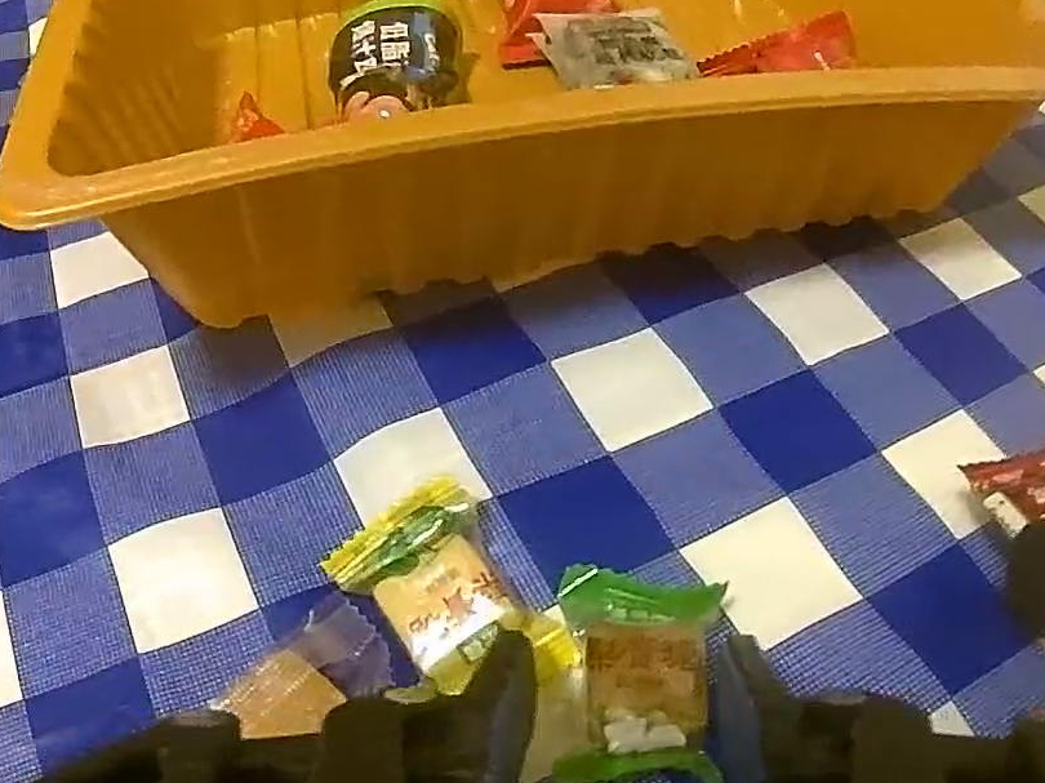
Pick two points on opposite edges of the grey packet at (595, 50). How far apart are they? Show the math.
Physical span ≈ 4.0 cm
Endpoints: (545, 55), (678, 43)
Span in pixels = √((678 − 545)² + (55 − 43)²) = 134 px
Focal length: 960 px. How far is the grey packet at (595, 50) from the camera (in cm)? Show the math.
Distance = focal length × physical span ÷ span in pixels = 960 × 4.0 ÷ 134 = 28.7 cm
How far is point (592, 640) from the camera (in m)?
0.16
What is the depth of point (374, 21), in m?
0.27
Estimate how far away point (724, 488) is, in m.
0.20
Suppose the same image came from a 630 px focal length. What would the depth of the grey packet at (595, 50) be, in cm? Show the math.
Distance = focal length × physical span ÷ span in pixels = 630 × 4.0 ÷ 134 = 18.8 cm
